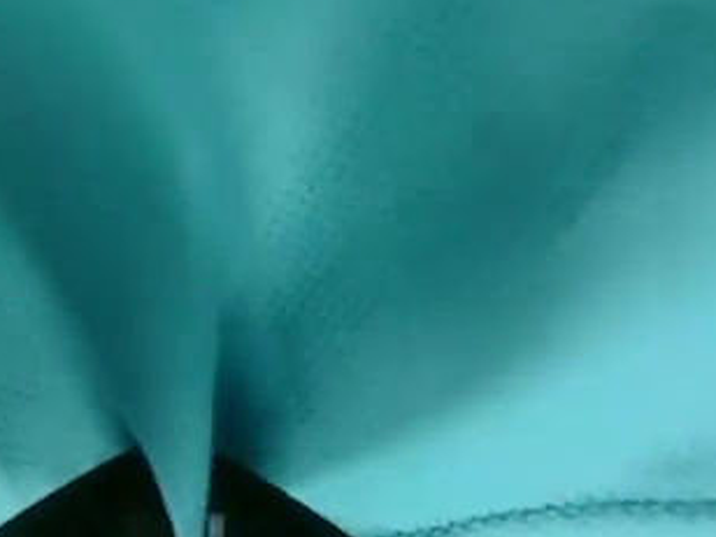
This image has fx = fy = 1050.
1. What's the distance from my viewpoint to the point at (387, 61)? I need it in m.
Approximately 0.12 metres.
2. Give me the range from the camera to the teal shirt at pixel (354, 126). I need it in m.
0.13 metres or so.
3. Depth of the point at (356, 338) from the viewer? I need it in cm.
Its depth is about 14 centimetres.
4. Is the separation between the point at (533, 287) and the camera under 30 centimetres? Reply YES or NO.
YES
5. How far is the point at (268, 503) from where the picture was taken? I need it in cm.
I'd estimate 12 centimetres.
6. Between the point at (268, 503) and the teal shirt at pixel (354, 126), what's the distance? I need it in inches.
I get 2 inches.
